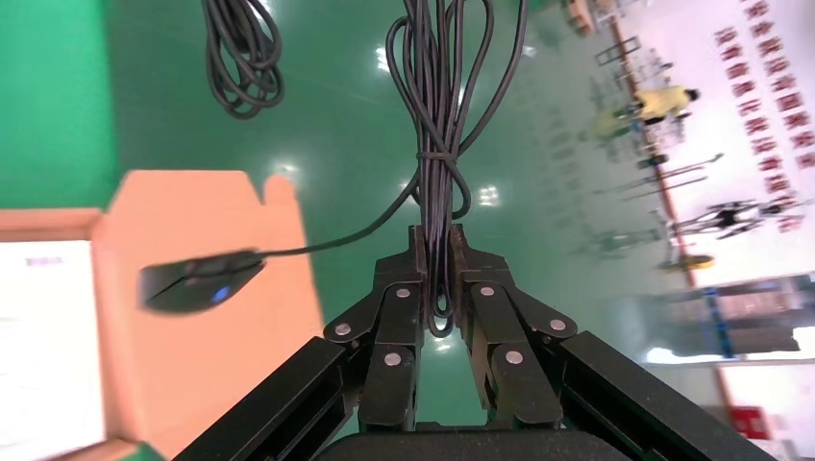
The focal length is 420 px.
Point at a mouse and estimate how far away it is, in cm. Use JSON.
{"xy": [182, 295], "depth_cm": 46.0}
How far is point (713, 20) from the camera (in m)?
3.948
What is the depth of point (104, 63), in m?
0.515
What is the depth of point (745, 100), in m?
3.908
